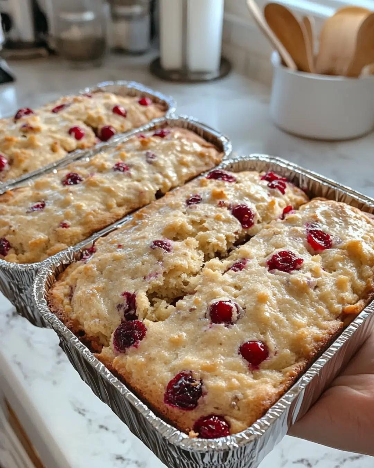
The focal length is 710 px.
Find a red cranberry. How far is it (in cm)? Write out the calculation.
Pixel: (184, 391)
Edges: (170, 406), (194, 378)
Size in pixels = √((194 - 170)² + (406 - 378)²) = 37 px
True size ≈ 1.7 cm
Distance = focal length × true size / size in pixels = 710 × 1.7 / 37 = 32.6 cm
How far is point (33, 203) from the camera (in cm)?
45.0
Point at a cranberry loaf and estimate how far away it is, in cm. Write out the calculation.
Pixel: (193, 298)
Edges: (147, 398), (254, 174)
Size in pixels = √((254 - 147)² + (398 - 174)²) = 248 px
True size ≈ 13.3 cm
Distance = focal length × true size / size in pixels = 710 × 13.3 / 248 = 38.1 cm
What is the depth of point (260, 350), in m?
0.354
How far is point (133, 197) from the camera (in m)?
0.453
